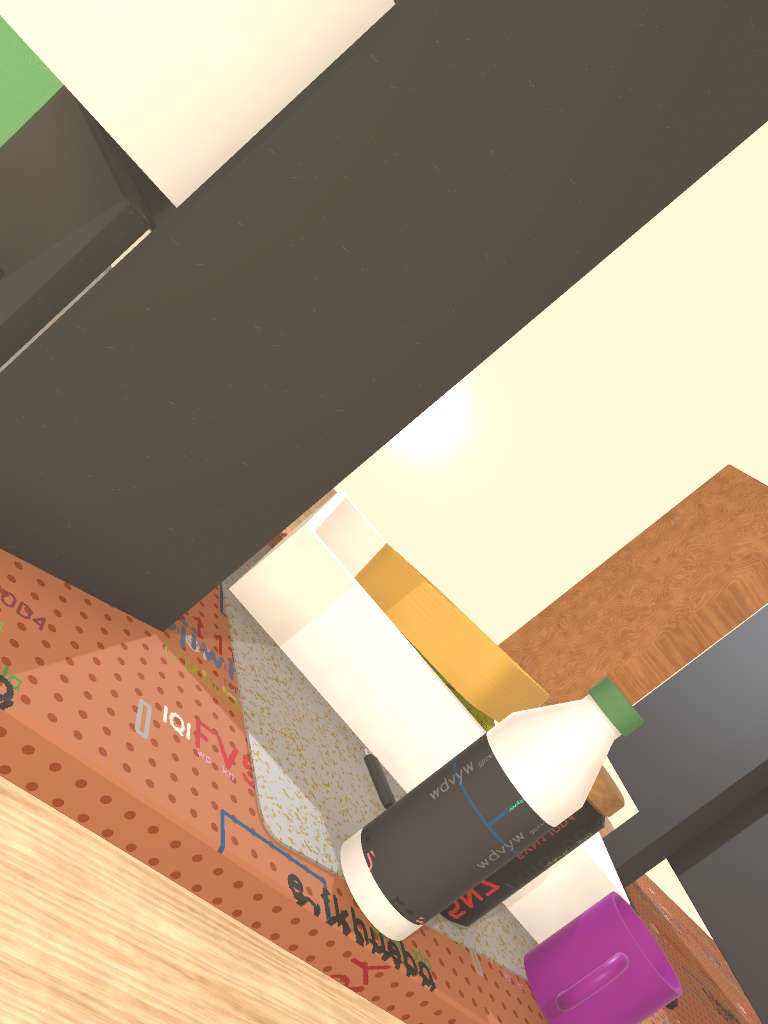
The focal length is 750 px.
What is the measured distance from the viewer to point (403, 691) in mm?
558

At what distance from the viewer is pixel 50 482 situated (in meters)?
0.342

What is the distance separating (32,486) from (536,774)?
28.0 cm

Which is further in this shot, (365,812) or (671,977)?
(671,977)

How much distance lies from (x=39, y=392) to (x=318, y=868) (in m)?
0.271

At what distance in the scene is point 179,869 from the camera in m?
0.334

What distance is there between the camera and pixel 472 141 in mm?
324

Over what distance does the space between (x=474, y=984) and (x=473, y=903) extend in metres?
0.043

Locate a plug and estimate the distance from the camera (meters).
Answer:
[379, 779], 0.524 meters

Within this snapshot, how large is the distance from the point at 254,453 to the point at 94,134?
17.9 cm

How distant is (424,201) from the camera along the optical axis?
1.088ft

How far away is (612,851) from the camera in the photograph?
2.791ft

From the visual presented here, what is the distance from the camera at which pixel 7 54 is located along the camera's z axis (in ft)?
11.561

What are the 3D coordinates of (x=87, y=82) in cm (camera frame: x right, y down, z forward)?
(-10.7, -15.5, 27.1)

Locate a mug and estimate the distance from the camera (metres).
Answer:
[592, 950], 0.500 metres

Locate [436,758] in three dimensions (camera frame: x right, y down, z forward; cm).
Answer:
(3.9, 18.5, 56.4)

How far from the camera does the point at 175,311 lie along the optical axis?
1.040 ft

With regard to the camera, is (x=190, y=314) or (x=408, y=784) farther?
(x=408, y=784)

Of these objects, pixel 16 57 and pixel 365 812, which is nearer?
pixel 365 812
